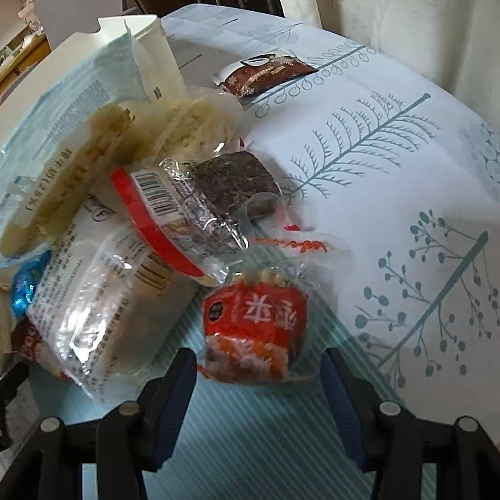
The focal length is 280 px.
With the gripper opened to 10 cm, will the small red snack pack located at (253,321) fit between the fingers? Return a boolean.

True

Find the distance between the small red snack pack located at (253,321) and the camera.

~10.9 cm

